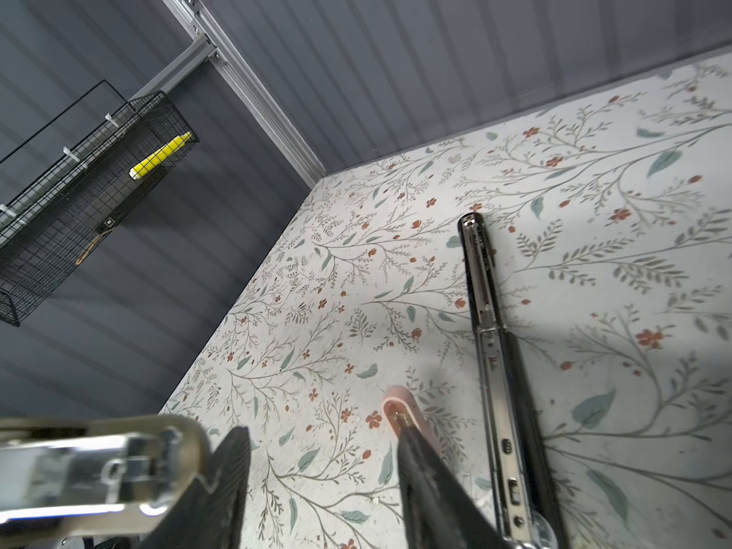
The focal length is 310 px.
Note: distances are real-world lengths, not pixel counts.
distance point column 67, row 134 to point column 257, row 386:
0.527 meters
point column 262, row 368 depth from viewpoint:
0.453 meters
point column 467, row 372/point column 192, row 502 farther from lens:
Point column 467, row 372
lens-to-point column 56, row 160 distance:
0.456 meters
